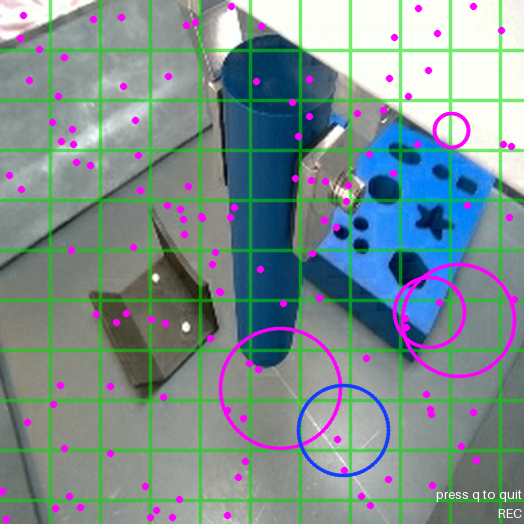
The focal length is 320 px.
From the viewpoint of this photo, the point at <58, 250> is 18.5 in away.
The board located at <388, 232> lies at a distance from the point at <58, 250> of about 18.1 in.
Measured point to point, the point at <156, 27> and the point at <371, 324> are 19.8 in apart.
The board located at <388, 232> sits 14.9 in from the camera.
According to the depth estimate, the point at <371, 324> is 14.6 in from the camera.
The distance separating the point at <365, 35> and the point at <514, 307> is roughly 16.8 in.
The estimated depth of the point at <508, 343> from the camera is 14.1 in.
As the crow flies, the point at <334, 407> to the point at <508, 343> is 8.2 in.
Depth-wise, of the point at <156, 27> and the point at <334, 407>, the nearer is the point at <334, 407>.
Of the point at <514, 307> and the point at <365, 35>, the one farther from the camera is the point at <514, 307>.
